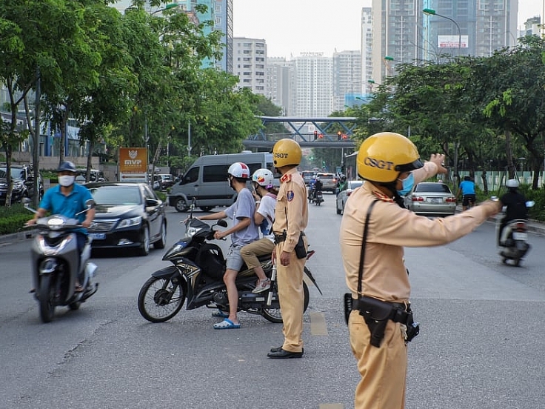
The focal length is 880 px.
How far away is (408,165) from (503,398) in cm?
268

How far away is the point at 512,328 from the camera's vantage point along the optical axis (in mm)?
8793

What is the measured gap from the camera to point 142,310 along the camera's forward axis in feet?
29.6

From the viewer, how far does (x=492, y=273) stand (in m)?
14.4

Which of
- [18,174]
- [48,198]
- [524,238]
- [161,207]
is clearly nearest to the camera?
[48,198]

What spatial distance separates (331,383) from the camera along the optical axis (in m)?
6.33

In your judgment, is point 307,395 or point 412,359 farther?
point 412,359

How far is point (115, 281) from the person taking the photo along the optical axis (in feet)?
42.7

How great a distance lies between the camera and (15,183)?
41.8 metres

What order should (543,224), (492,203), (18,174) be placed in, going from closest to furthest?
(492,203) < (543,224) < (18,174)

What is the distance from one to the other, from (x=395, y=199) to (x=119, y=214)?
13578 millimetres

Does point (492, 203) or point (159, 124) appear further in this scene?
point (159, 124)

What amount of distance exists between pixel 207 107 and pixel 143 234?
3815cm

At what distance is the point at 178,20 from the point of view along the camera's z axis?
119 ft

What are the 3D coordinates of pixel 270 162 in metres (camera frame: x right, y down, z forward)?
(-0.08, -1.83, 38.56)

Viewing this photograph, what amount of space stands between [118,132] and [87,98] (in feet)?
75.5

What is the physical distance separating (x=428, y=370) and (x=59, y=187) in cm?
485

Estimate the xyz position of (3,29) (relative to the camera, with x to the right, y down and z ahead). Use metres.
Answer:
(-6.02, -3.92, 19.92)

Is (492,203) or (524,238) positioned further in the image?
(524,238)

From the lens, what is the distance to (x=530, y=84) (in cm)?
3035

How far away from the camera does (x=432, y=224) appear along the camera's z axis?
3665 mm

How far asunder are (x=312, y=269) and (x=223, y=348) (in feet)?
23.3

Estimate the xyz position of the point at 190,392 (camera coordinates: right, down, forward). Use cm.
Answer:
(-57, 130, 613)
